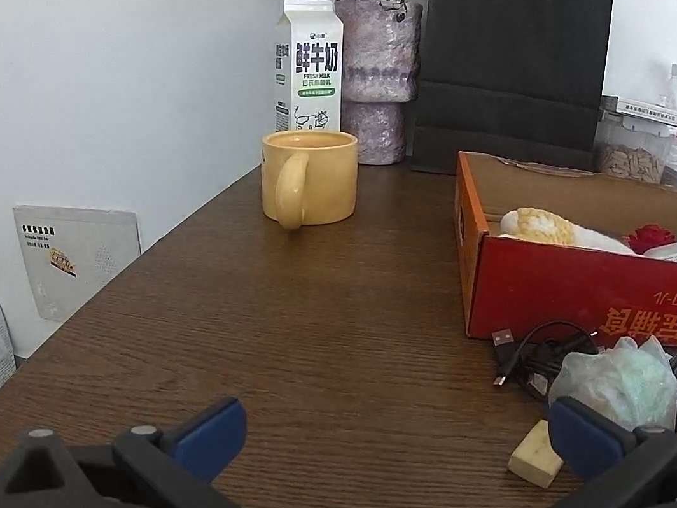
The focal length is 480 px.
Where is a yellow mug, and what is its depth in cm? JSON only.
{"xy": [310, 170], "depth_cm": 41.9}
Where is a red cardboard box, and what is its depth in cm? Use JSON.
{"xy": [519, 285], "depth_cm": 27.4}
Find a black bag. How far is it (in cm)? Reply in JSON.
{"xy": [515, 41], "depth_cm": 56.9}
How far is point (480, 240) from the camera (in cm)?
26.9
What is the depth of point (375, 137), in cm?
65.4
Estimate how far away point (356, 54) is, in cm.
58.5
